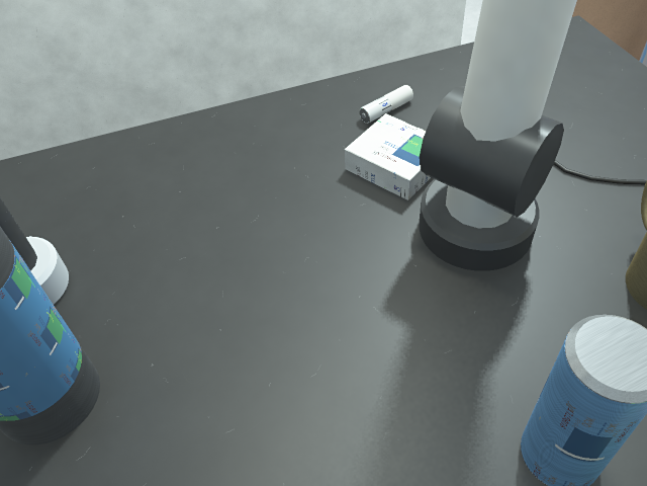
What's the length of the vector from the box seen at <388, 156> to the battery seen at <386, 103>? Reply in plain English. Answer: From the box seen at <388, 156> to the battery seen at <386, 103> it is 4.0 inches.
What is the distance between the camera and the battery seen at <386, 103>? Reply in plain English. Answer: In this image, the depth of the battery seen at <386, 103> is roughly 26.0 inches.
Is distance camera to the can seen at <593, 399> smaller than 28 inches? Answer: yes
